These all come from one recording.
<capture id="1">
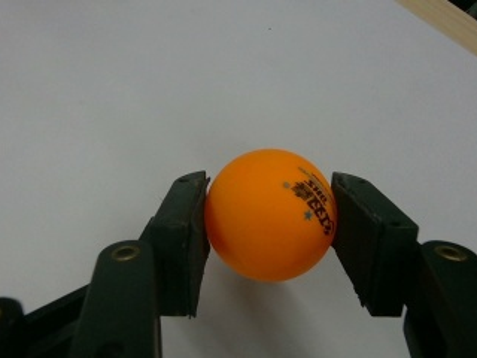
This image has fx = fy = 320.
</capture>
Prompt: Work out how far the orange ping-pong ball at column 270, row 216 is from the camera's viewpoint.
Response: Roughly 7.8 cm

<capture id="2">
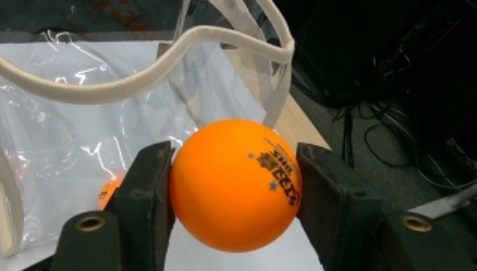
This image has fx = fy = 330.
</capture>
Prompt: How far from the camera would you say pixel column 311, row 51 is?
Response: Roughly 158.5 cm

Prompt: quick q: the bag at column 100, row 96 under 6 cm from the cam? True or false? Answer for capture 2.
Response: False

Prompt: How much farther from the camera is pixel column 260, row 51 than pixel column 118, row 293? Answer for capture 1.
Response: Roughly 13.9 cm

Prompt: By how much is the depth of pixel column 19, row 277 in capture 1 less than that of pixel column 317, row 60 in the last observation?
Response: 149.5 cm

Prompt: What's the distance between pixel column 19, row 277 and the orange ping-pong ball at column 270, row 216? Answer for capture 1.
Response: Roughly 10.3 cm

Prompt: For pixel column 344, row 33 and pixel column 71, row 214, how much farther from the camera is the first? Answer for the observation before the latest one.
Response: Roughly 8.5 cm

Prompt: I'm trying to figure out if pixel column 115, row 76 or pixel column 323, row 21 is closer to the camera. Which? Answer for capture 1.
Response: Pixel column 115, row 76

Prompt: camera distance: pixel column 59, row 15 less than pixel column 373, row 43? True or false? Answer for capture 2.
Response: True

